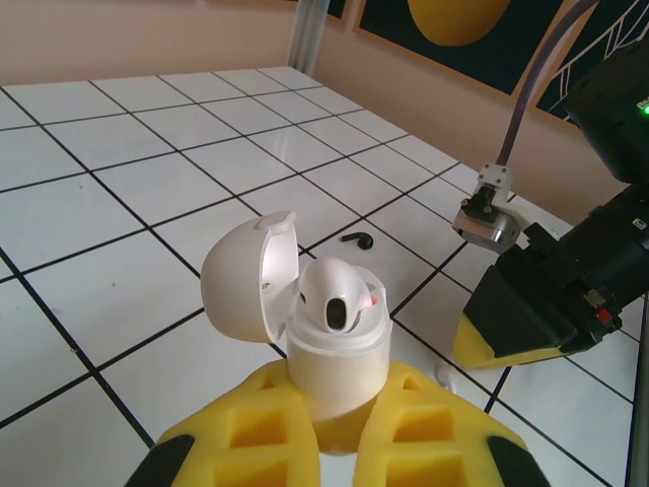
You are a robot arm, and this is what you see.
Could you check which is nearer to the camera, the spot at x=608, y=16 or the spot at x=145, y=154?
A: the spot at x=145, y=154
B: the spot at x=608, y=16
A
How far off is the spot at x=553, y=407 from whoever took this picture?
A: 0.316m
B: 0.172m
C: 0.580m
A
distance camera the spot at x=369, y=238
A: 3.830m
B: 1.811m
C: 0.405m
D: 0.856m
C
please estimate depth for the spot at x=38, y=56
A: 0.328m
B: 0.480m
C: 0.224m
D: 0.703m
B
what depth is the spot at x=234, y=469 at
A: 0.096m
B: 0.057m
B
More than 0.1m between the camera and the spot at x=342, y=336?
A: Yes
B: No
B
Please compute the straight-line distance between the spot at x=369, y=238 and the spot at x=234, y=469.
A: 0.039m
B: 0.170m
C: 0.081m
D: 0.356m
D
